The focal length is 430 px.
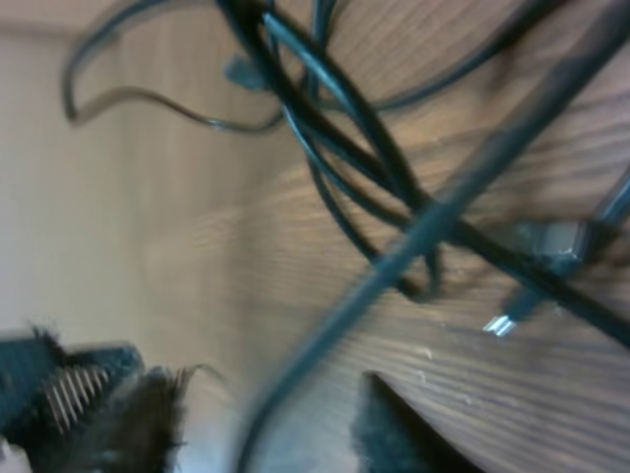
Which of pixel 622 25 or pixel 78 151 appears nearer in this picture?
pixel 622 25

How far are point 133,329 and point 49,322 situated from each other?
138 millimetres

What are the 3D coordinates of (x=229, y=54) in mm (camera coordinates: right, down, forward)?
(-61, -129, 297)

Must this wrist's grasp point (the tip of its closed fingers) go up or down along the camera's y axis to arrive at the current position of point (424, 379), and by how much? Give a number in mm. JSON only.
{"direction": "down", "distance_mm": 18}

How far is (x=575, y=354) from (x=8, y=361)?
6.55 inches

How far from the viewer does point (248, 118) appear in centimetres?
27.8

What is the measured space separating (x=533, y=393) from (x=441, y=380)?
0.113ft

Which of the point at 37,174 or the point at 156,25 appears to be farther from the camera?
the point at 37,174

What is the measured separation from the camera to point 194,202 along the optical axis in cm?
40.7

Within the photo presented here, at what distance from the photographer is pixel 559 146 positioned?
0.113m

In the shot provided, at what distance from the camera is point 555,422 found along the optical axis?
12.2 cm

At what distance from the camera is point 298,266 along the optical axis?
0.239 m

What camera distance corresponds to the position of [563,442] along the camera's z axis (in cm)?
12.0

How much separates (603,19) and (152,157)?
553 millimetres

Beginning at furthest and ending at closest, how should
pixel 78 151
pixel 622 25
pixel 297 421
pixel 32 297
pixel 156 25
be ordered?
pixel 78 151 > pixel 32 297 > pixel 156 25 > pixel 297 421 > pixel 622 25

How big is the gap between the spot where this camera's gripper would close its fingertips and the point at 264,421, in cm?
23.4

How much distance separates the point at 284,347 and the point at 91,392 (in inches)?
4.39

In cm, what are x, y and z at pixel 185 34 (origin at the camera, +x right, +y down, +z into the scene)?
(-12.1, -18.9, 38.6)

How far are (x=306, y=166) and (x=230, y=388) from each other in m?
0.233

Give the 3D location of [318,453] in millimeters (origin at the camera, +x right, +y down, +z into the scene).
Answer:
(1, 121, 239)

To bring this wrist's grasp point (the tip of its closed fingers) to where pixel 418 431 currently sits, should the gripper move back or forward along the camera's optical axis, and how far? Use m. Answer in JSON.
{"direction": "back", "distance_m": 0.027}

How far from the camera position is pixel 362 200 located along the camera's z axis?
0.183 metres

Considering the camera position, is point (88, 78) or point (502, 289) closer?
point (502, 289)

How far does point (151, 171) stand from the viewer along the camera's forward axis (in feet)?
1.934

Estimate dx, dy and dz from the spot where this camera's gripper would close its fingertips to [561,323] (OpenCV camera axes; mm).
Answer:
(74, -12, 23)

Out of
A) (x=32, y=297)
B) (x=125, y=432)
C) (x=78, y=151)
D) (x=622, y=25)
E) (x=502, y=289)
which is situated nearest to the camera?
(x=125, y=432)

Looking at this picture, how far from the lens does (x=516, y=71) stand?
0.121m
